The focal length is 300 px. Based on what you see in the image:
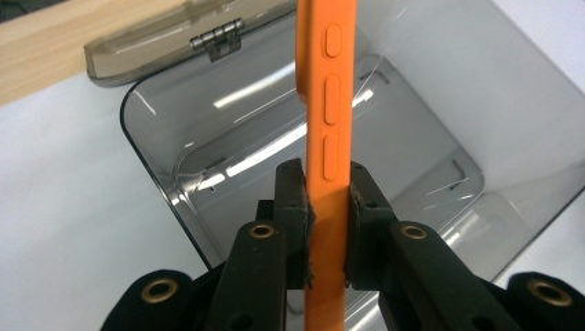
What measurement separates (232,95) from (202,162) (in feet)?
0.208

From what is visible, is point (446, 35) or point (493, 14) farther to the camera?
point (446, 35)

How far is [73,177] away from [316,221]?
0.213m

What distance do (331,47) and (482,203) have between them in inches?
9.65

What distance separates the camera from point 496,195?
0.263 m

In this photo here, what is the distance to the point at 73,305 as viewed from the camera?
0.635 feet

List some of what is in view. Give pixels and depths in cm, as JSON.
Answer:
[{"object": "open box", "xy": [415, 116], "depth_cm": 27.5}, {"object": "orange phone case", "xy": [327, 138], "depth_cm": 8.2}]

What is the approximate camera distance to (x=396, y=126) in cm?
26.9

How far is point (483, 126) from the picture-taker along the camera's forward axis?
0.815 ft

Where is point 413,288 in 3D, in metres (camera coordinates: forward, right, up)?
(0.057, 0.023, -0.024)

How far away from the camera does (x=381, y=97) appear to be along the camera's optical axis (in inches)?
10.89

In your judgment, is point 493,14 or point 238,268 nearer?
point 238,268

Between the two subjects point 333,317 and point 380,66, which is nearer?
point 333,317

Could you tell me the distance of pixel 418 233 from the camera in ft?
0.239

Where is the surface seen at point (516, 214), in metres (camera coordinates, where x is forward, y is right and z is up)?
(0.261, 0.197, -0.043)

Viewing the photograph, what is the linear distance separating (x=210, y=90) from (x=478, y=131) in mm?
232

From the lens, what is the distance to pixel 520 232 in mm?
256

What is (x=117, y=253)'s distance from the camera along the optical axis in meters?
0.207
